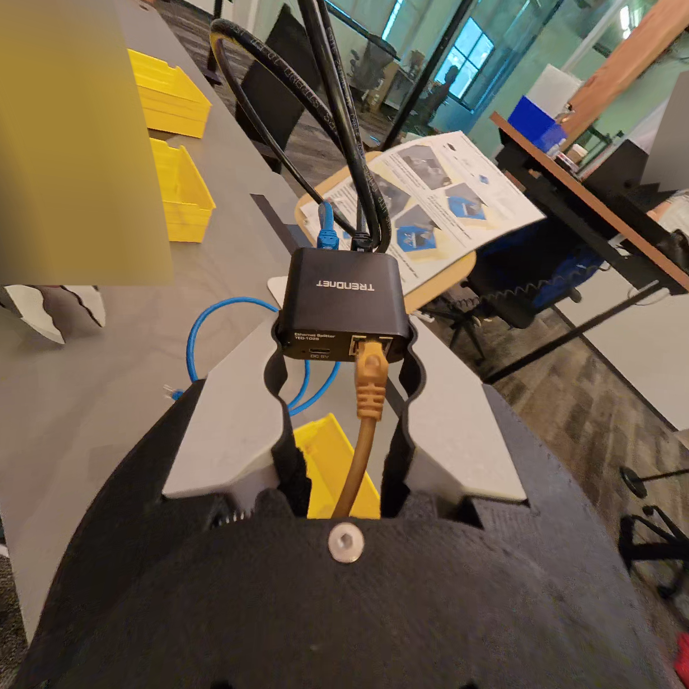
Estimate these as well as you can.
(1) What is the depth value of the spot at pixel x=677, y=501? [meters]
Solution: 2.549 meters
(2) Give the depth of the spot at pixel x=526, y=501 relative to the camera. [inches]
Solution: 2.4 inches
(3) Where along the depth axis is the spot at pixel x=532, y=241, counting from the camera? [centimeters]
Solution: 174.6 centimeters
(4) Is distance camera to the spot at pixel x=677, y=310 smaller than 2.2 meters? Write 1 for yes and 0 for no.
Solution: 0
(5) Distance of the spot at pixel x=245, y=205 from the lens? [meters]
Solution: 0.816 meters
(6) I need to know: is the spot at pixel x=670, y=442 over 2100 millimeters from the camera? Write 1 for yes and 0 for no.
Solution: 1
